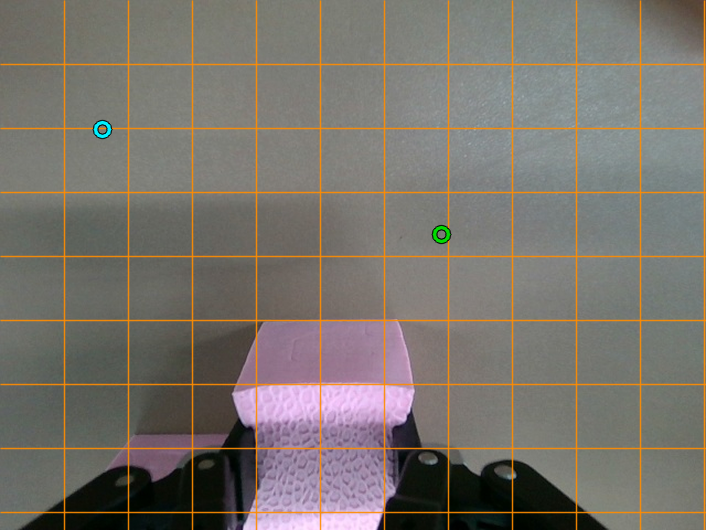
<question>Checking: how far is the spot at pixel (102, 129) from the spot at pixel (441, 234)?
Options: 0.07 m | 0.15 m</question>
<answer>0.15 m</answer>
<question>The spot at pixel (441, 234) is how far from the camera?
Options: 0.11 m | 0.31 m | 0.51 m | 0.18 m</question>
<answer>0.18 m</answer>
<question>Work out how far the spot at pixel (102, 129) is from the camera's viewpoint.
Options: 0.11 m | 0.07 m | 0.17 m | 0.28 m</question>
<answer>0.17 m</answer>
